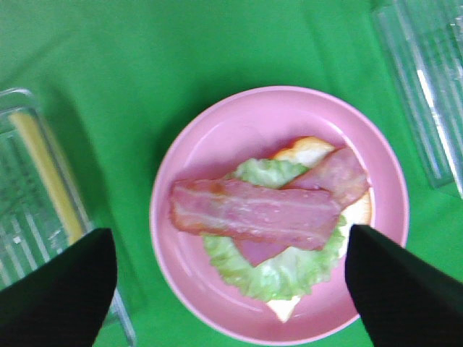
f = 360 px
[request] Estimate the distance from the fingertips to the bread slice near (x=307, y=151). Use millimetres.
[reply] 185
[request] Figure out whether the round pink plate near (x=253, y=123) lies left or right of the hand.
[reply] right
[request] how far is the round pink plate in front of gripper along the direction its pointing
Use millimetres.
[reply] 186
